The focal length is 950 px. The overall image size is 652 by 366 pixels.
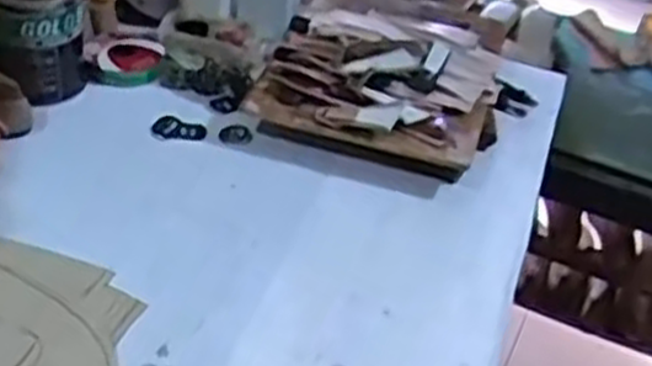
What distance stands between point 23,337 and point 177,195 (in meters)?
0.26

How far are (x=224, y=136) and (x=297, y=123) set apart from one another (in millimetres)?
98

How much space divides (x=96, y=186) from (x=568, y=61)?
0.96 meters

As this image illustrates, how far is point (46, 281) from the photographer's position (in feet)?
2.82

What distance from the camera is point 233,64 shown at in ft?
3.81

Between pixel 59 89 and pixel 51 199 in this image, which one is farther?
pixel 59 89

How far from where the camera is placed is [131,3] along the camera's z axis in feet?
4.10

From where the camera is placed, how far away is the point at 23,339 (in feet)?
2.62

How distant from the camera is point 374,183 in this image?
1053 millimetres

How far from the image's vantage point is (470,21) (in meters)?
1.24

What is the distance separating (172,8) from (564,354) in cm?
100.5

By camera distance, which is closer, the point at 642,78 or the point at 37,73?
the point at 37,73

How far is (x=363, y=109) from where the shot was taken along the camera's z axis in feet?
3.46

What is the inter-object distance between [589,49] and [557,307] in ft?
1.48

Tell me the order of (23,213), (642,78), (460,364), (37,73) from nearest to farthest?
(460,364), (23,213), (37,73), (642,78)

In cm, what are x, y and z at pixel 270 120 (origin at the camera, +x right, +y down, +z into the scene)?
(-6.3, -7.0, 106.2)

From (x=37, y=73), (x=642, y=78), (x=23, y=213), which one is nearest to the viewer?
(x=23, y=213)

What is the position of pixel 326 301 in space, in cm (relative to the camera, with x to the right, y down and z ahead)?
(0.0, 11.3, 90.9)

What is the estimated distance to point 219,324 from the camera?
2.837 ft

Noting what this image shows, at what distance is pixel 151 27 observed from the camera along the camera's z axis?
125.0 centimetres

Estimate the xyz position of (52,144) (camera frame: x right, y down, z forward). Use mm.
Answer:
(-305, -43, 1043)

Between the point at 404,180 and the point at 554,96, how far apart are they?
31.3 cm

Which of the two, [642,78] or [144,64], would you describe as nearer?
[144,64]
